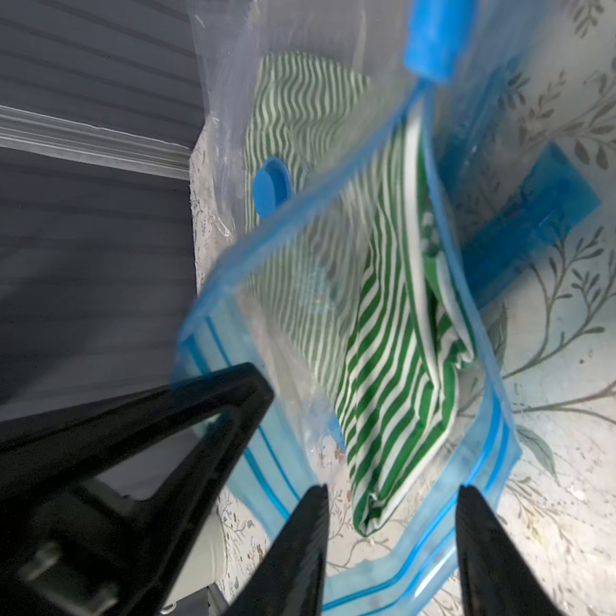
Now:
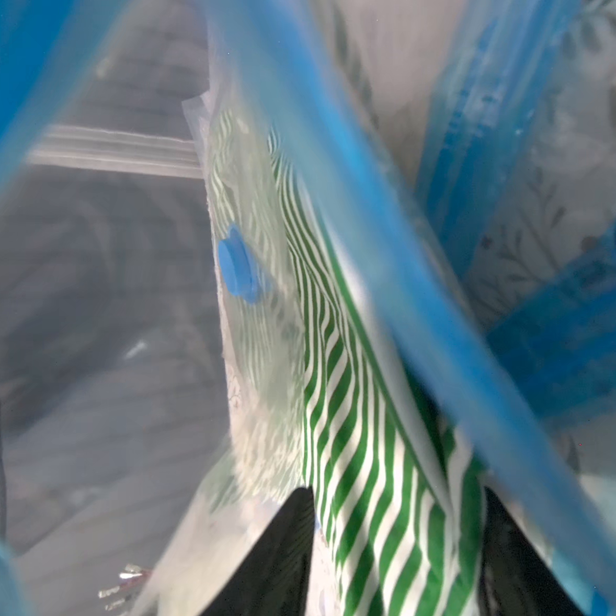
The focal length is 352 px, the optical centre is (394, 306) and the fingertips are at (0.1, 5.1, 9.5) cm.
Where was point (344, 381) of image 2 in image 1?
[372, 306]
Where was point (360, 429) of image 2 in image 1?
[383, 335]
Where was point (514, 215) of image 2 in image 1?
[475, 189]
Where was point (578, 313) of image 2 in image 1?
[503, 230]
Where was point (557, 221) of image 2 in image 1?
[496, 189]
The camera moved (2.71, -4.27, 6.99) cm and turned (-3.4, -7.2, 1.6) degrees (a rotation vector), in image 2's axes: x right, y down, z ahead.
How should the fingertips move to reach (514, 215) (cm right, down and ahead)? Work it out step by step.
Match in image 1: (475, 189)
Lens distortion: small, but non-square pixels can throw off triangulation
Estimated depth: about 9.2 cm
Right of the camera: about 3.1 cm
Down from the camera: about -2.2 cm
From the fingertips = (right, down, depth) - fingertips = (3.1, -2.2, 9.2) - (0.1, 5.1, 9.5) = (3.0, -7.3, -0.3) cm
Between the fingers? no
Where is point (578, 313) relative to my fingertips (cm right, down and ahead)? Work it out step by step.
Match in image 1: (503, 230)
Lens distortion: small, but non-square pixels can throw off triangulation
Estimated depth: about 8.0 cm
Right of the camera = (x - centre x) * depth / focal length = (578 - 394) * 8.0 / 352 = 4.2 cm
Down from the camera = (y - centre y) * depth / focal length = (313 - 306) * 8.0 / 352 = 0.2 cm
From the fingertips = (right, down, depth) - fingertips = (4.2, 0.2, 8.0) - (0.1, 5.1, 9.5) = (4.1, -4.9, -1.5) cm
Between the fingers? no
